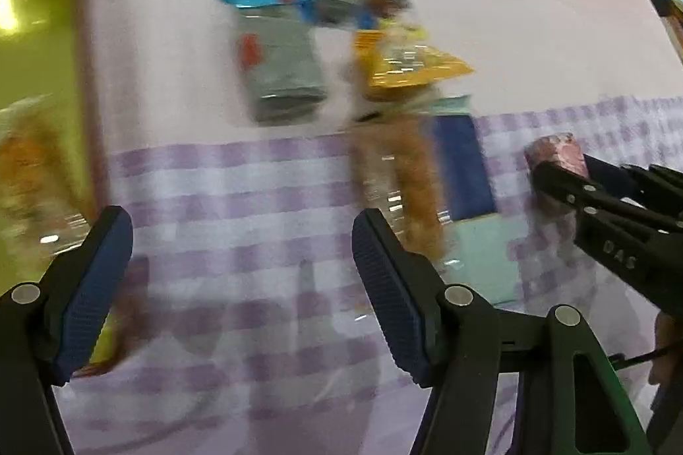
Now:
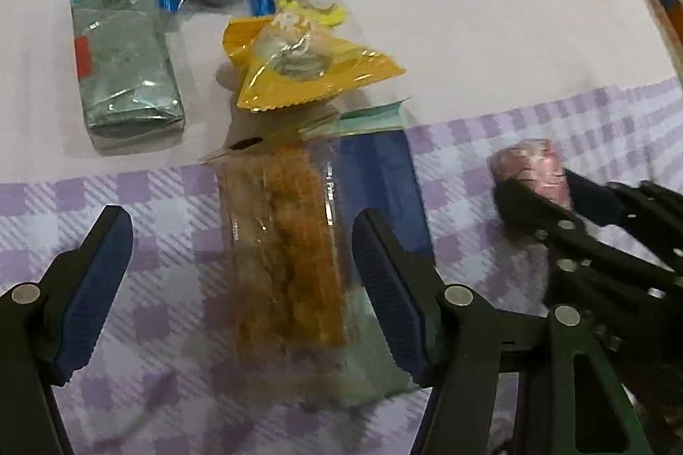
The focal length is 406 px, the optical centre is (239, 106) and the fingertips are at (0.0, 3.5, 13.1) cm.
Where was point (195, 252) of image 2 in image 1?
[330, 198]
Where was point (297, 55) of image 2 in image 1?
[406, 56]
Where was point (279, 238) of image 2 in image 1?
[397, 181]
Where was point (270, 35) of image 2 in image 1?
[385, 42]
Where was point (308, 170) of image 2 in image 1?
[419, 133]
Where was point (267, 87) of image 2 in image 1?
[387, 77]
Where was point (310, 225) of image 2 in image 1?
[420, 171]
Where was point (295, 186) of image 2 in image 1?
[410, 144]
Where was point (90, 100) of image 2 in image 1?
[261, 80]
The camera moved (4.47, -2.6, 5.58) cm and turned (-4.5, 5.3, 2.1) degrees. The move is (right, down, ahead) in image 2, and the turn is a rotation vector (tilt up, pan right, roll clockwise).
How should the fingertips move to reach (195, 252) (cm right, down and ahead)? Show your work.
Match in image 1: (330, 198)
Lens distortion: small
Without the rotation = (330, 198) rotated by (4.5, -5.3, -2.1) degrees = (293, 161)
Shift in x = 293 - 195 = 98 px
Pixels from centre = 293 - 239 = 54 px
Depth = (focal length * move right - pixels from centre * move ahead) / shift = (406 * 4.47 - 54 * 5.58) / 98 = (1814.82 - 301.32) / 98 = 1513.5 / 98 = 15.4 cm
Right of the camera: about -1.8 cm
Down from the camera: about 5.8 cm
From the fingertips = (right, down, depth) - fingertips = (-1.8, 5.8, 15.4) - (0.0, 3.5, 13.1) = (-1.8, 2.3, 2.3) cm
Between the fingers? no
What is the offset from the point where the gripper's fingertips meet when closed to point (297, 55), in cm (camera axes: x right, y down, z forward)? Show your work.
Match in image 1: (406, 56)
Lens distortion: too large to triangulate
Estimated depth: about 14.2 cm
Right of the camera = (x - centre x) * depth / focal length = (297 - 239) * 14.2 / 406 = 2.0 cm
Down from the camera = (y - centre y) * depth / focal length = (55 - 106) * 14.2 / 406 = -1.8 cm
From the fingertips = (right, down, depth) - fingertips = (2.0, -1.8, 14.2) - (0.0, 3.5, 13.1) = (2.0, -5.3, 1.1) cm
Between the fingers? no
